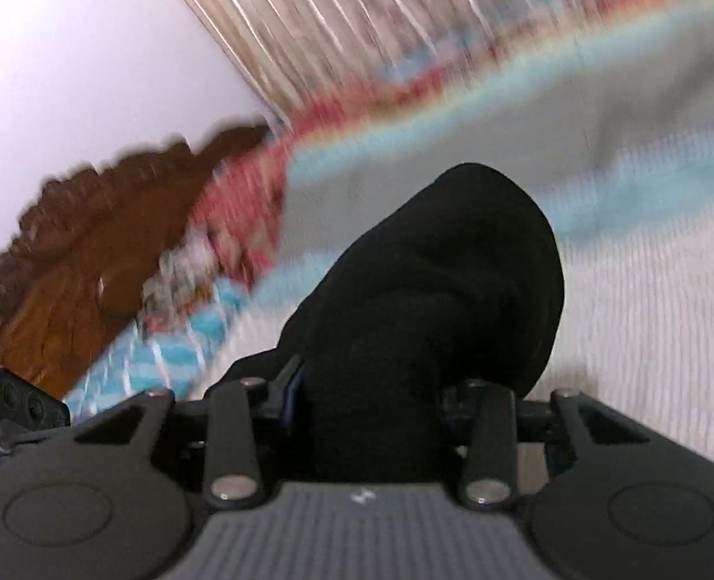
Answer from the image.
Input: Locate a white wall and estimate the distance from the camera (meters).
Output: (24, 37), 0.801 meters
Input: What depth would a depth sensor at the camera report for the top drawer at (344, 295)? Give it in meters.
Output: can't see any top drawer
